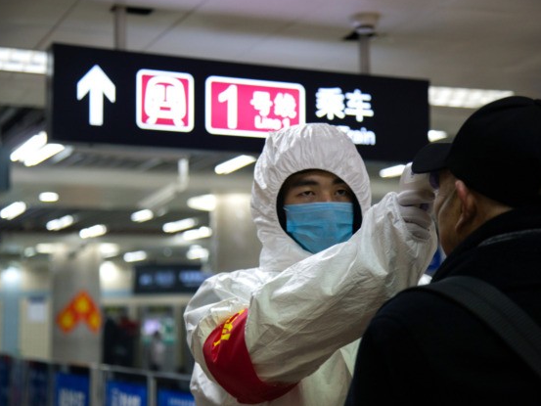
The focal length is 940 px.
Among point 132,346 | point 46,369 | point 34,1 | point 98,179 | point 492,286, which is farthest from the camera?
point 132,346

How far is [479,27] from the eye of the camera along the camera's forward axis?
258 inches

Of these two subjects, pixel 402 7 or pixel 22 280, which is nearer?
pixel 402 7

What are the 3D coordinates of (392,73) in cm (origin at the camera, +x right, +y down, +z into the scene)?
(102, -108, 780)

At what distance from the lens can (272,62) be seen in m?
7.42

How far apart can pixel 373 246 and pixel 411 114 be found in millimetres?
4175

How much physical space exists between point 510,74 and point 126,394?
13.3 ft

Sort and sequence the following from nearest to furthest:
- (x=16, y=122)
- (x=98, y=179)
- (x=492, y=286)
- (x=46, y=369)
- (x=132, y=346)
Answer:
1. (x=492, y=286)
2. (x=46, y=369)
3. (x=16, y=122)
4. (x=98, y=179)
5. (x=132, y=346)

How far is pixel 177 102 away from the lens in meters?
5.32

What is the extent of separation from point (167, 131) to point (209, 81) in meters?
0.41

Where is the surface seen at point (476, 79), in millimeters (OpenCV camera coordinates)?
(1744, -1042, 7918)

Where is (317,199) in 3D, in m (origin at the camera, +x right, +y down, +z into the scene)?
(0.14, -0.01, 2.73)

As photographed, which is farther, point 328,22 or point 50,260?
point 50,260

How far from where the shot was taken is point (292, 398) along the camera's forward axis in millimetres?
2349

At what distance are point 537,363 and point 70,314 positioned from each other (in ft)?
81.8

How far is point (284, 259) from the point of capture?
8.52 feet

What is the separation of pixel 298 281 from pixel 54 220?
799 inches

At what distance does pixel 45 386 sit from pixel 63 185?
18.3 feet

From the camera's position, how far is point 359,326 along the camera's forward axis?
192 cm

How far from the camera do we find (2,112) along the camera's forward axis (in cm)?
1121

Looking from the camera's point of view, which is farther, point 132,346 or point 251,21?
point 132,346

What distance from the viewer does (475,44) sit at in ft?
22.7

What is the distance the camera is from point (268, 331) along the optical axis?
1.94 m
